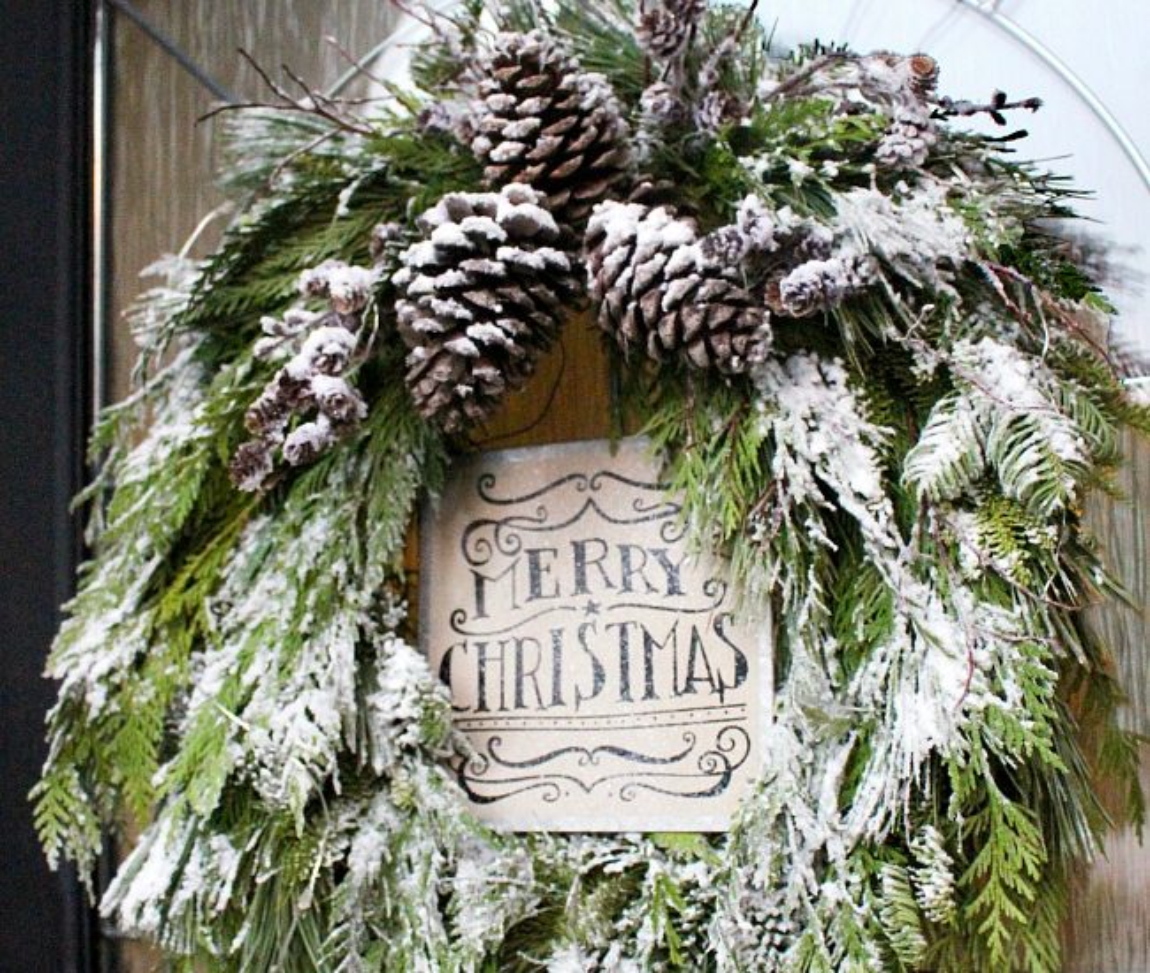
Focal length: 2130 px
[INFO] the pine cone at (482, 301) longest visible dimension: 13.1 centimeters.
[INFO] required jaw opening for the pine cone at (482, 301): 8.8 centimeters.
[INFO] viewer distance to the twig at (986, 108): 108.2 centimeters.
